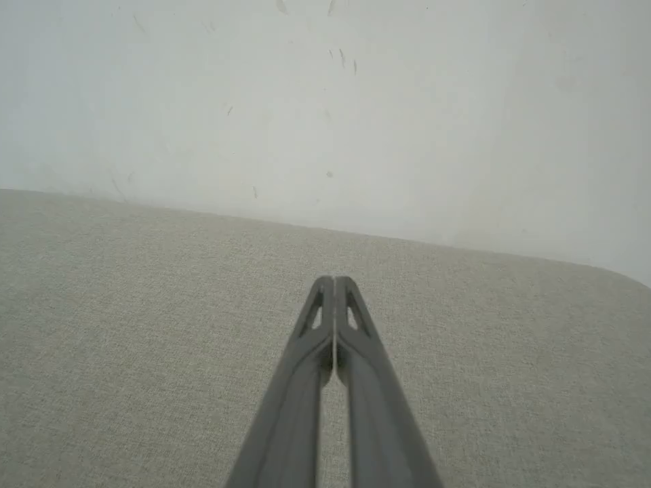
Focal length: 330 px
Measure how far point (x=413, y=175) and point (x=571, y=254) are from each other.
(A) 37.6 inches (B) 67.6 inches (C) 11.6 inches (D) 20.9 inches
C
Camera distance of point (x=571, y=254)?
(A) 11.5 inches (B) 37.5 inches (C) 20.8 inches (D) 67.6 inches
C
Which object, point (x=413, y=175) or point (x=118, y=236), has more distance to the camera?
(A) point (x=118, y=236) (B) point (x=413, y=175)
B
